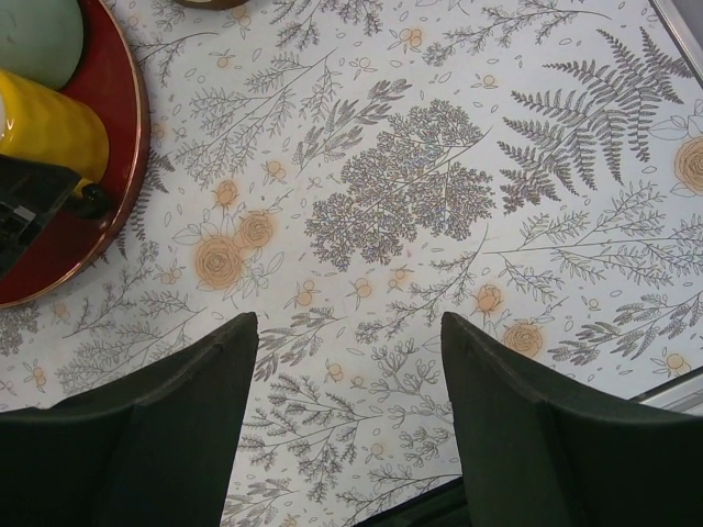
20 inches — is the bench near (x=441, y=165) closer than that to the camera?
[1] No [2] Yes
[2] Yes
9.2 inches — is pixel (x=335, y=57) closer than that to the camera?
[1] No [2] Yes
[1] No
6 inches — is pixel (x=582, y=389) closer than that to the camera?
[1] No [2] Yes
[2] Yes
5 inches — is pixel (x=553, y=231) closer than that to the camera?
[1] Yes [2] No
[2] No
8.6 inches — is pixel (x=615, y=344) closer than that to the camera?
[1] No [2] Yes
[1] No
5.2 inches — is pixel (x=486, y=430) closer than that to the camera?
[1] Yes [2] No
[1] Yes
